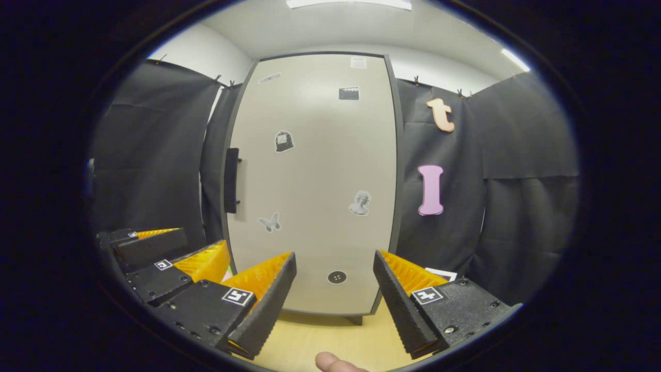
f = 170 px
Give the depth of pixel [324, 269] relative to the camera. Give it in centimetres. 31.7 cm
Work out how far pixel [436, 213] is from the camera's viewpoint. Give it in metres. 0.712 m
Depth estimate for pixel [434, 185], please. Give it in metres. 0.726 m
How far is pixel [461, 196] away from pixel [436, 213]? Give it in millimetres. 205 mm
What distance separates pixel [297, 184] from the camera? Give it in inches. 12.4 in
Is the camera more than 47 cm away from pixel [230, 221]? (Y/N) N
